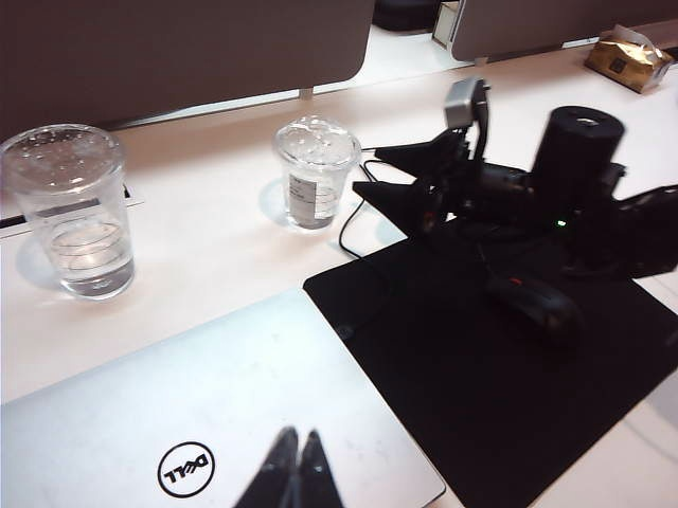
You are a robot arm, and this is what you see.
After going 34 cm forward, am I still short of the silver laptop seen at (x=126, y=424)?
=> No.
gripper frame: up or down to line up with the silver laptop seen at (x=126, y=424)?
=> Down.
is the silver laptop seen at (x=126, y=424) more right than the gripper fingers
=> No.
